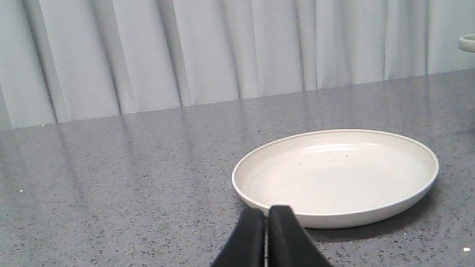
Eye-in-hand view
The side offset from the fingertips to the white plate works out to 8 centimetres right.
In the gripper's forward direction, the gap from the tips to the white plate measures 28 centimetres.
